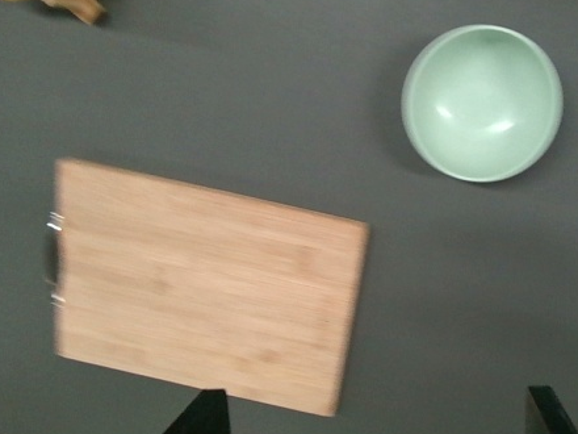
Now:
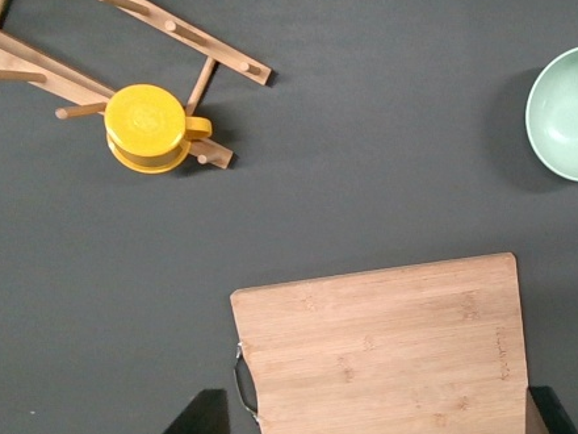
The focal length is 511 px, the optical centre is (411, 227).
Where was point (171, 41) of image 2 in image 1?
out of view
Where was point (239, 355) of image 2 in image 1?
[55, 226]
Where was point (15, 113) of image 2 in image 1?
out of view
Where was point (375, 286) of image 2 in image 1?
[212, 205]
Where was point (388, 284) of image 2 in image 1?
[226, 209]
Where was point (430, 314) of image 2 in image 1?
[260, 256]
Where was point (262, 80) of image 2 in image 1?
out of view
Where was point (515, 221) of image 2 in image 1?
[379, 192]
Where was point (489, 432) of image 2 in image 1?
[288, 393]
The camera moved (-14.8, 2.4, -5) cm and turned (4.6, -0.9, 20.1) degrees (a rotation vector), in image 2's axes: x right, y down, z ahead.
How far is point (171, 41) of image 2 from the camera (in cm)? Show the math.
Match in image 1: out of view, so can't triangulate
Estimated depth ≈ 54.4 cm
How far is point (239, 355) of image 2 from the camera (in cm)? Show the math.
Match in image 1: (55, 226)
Lens distortion: small
Corrected for the turn = (55, 226) rotated by (-4.6, 0.9, -20.1) degrees = (91, 388)
Parallax in x = 91 - 239 = -148 px
Pixels from centre = 91 - 411 = -320 px
Depth = (focal length * move right - pixels from centre * move ahead) / parallax = (511 * (-14.8) - (-320) * (-5)) / (-148) = (-7562.8 - 1600) / (-148) = -9162.8 / (-148) = 61.9 cm
